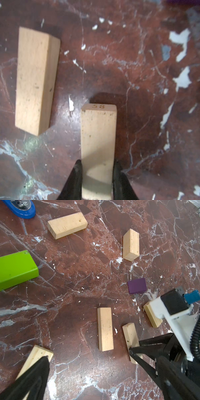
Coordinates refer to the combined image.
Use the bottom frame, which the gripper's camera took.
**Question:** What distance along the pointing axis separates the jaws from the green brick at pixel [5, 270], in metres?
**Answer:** Approx. 0.085 metres.

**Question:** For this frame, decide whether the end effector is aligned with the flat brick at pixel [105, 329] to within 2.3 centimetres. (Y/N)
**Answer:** N

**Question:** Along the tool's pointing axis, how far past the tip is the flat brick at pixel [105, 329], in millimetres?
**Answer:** 106 millimetres forward.

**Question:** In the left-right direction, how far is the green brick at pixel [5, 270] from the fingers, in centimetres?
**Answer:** Maybe 12.5 centimetres left.

